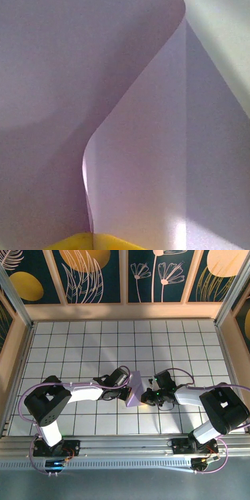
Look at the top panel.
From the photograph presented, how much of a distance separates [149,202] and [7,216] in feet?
0.154

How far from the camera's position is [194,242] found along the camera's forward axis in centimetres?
11.6

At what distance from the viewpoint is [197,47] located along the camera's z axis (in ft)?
0.403

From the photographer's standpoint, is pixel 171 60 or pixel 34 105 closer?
pixel 34 105

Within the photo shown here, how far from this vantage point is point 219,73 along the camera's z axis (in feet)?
0.412

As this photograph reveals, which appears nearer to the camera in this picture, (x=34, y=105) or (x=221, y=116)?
(x=34, y=105)

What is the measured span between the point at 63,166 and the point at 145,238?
0.037 m

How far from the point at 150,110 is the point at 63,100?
0.101 ft

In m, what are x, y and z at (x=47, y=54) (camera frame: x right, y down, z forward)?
(-0.025, -0.023, 0.100)

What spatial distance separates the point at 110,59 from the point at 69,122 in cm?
2.6

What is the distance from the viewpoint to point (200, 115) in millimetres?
121

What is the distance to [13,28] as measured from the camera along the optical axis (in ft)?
0.316

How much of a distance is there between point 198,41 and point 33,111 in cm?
6.8

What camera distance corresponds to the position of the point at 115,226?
102 mm

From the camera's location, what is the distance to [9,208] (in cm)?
9.1

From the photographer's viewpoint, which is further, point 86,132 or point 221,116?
point 221,116

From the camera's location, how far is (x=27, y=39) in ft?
0.321

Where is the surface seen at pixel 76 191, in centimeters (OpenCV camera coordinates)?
(-1.6, 2.1, 10.0)

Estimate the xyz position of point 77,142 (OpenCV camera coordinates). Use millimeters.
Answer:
(-16, 6, 102)

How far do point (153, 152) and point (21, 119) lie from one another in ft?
0.152

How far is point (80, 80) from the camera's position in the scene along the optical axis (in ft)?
0.340
